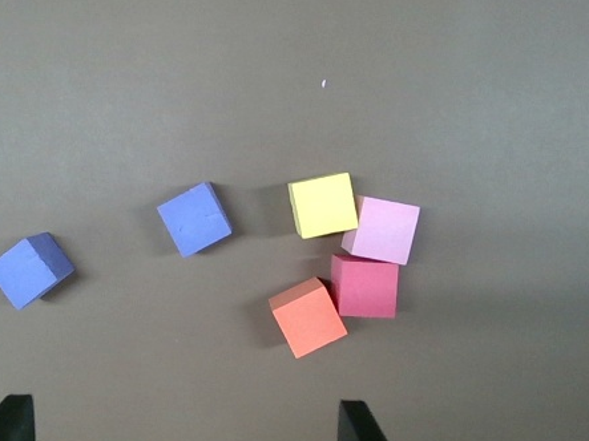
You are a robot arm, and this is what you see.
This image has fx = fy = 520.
Question: Horizontally speaking, is the orange block at (305,311) right of the tool tip?
Answer: Yes

Question: What planar move lines the claw up with the yellow block at (323,199), no forward motion?
Answer: Right by 4.7 in, up by 2.4 in

Question: How big is the gap between the gripper tips and the pink block at (382,238)?
Answer: Approx. 16.6 in

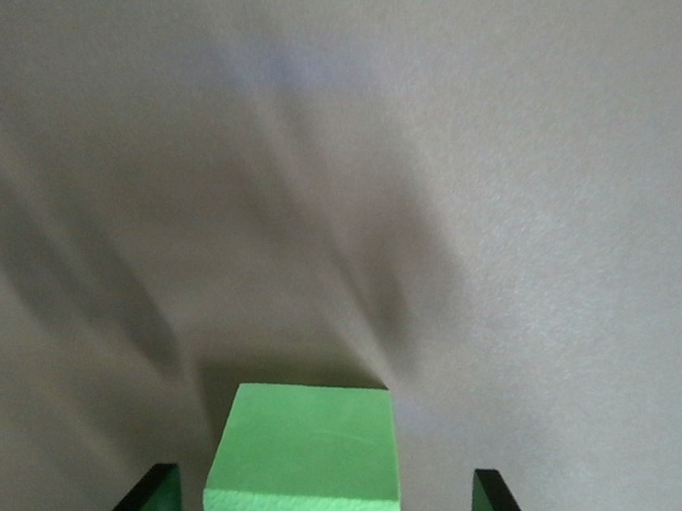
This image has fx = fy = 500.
Question: What planar move lines the claw up with the green block at (302,492), no forward motion?
Answer: Left by 0.2 in, up by 0.5 in

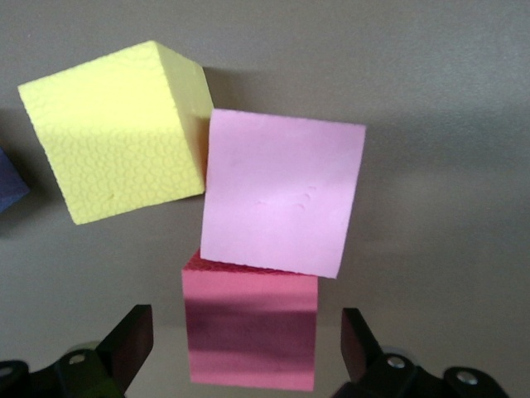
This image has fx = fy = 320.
Question: What planar move lines the claw up with the pink block at (251,317), no forward motion?
Answer: Right by 0.1 in, up by 0.5 in

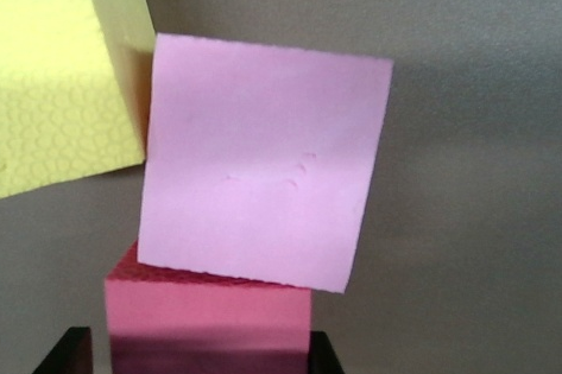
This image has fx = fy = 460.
Question: What planar move lines the claw up with the pink block at (210,349), no forward motion?
Answer: Right by 0.2 in, up by 0.7 in

